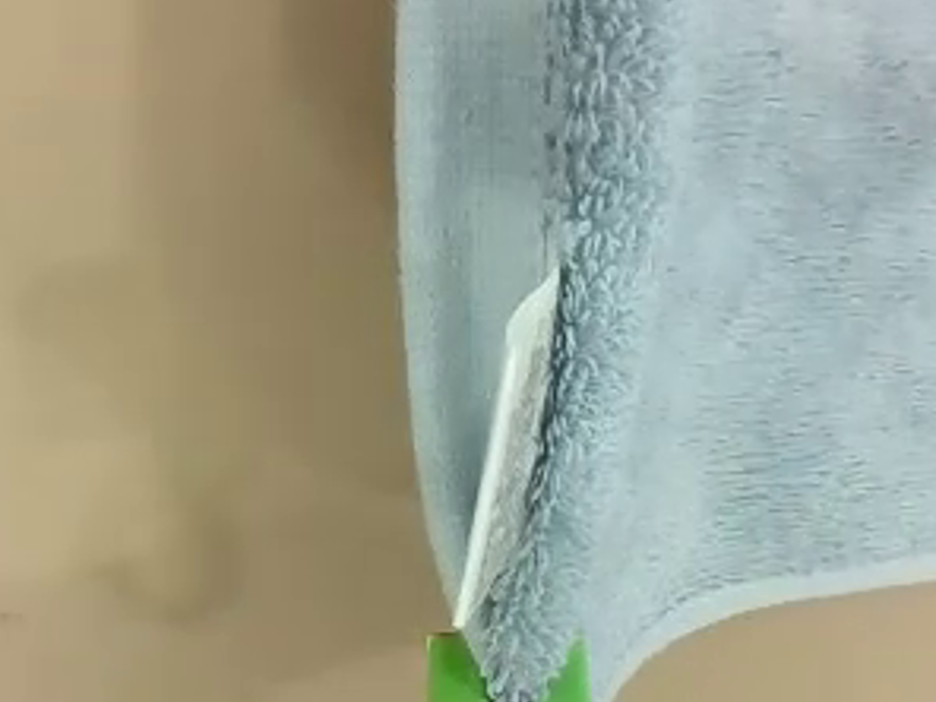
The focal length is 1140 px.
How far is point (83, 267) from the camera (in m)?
0.17
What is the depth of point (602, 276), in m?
0.13
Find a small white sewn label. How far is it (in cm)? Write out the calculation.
Position in the image: (523, 368)
Edge pixels: (482, 600), (542, 286)
Apparent span = √((542 − 482)² + (600 − 286)²) = 320 px
True span ≈ 3.7 cm
Distance from the camera = focal length × true span ÷ apparent span = 1140 × 3.7 ÷ 320 = 13.2 cm
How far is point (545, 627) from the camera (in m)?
0.13
